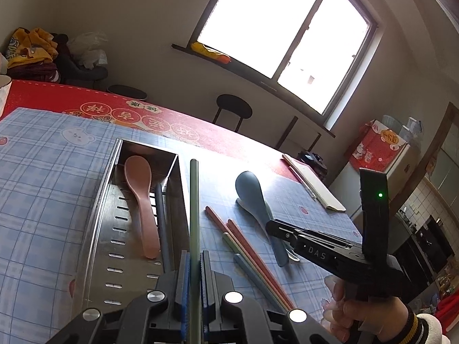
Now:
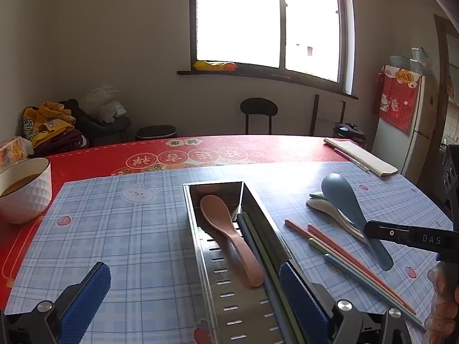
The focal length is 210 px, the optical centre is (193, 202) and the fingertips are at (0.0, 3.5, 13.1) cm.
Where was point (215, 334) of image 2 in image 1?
[84, 289]
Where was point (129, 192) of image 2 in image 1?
[69, 132]
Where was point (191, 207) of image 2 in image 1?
[114, 160]
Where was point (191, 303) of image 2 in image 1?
[78, 252]
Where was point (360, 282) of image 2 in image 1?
[265, 294]
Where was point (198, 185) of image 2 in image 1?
[132, 143]
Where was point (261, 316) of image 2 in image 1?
[142, 290]
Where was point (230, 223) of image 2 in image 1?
[146, 188]
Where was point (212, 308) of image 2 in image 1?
[91, 262]
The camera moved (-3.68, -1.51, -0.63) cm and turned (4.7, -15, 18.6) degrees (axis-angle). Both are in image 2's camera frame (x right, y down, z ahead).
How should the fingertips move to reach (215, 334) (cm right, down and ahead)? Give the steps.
Match in image 1: (84, 289)
Lens distortion: too large to triangulate
Depth by eye ≈ 12.9 cm
Right of the camera ≈ 1.6 cm
Down from the camera ≈ 9.5 cm
Offset = (right, down, depth) - fingertips = (1.6, 9.5, 12.9) - (0.0, 3.5, 13.1) = (1.6, 6.0, -0.2) cm
Between the fingers? no
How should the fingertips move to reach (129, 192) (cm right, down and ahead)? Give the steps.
Match in image 1: (69, 132)
Lens distortion: too large to triangulate
Depth by eye ≈ 35.7 cm
Right of the camera ≈ -11.3 cm
Down from the camera ≈ -1.7 cm
Offset = (right, down, depth) - fingertips = (-11.3, -1.7, 35.7) - (0.0, 3.5, 13.1) = (-11.3, -5.2, 22.6) cm
Between the fingers? no
